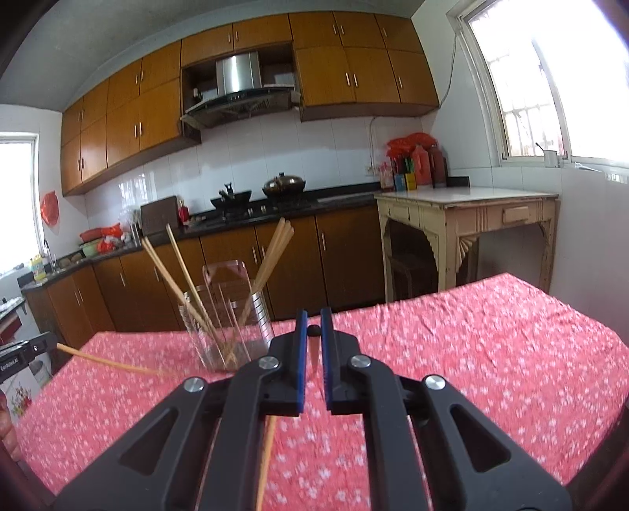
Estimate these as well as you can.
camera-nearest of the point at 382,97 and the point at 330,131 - The point at 382,97
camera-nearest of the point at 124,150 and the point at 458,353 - The point at 458,353
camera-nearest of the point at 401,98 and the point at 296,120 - The point at 401,98
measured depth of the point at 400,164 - 1.8 metres
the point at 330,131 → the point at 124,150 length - 1.8 metres
